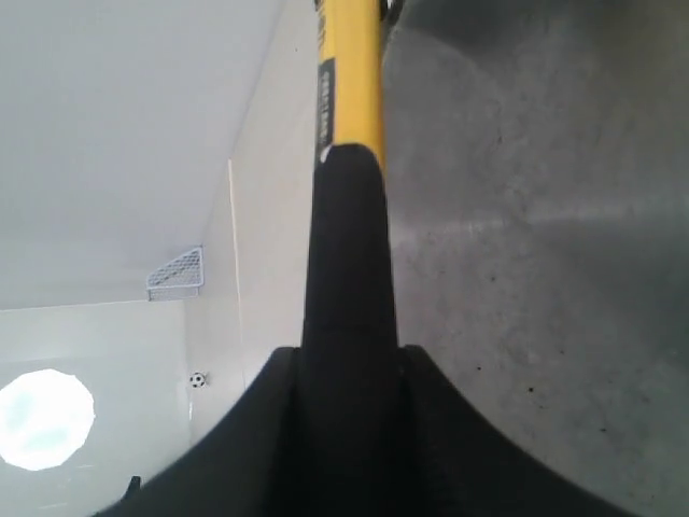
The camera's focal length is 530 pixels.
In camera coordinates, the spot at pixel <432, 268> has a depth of 21.0 cm.
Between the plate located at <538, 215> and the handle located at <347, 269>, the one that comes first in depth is the handle.
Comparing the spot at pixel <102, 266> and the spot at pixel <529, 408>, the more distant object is the spot at pixel <102, 266>.
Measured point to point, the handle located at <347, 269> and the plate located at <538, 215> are 8.1 cm apart.
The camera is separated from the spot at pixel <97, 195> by 79.7 cm.
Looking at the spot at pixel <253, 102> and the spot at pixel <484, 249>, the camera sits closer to the spot at pixel <484, 249>.
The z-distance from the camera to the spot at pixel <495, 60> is 16.8 cm.
